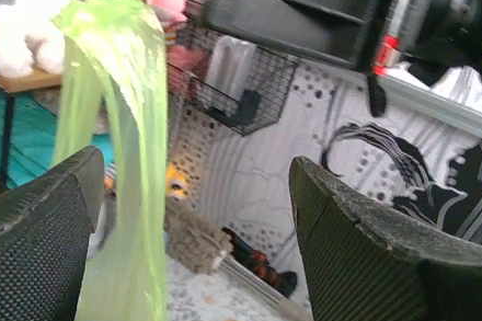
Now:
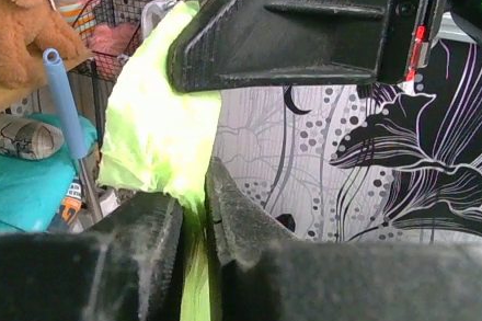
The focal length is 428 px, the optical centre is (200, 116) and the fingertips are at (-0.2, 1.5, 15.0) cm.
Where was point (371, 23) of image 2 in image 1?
[354, 27]
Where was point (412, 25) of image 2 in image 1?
[379, 31]
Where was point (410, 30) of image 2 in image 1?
[377, 34]
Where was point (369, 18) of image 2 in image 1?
[352, 22]
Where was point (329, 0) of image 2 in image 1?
[323, 4]
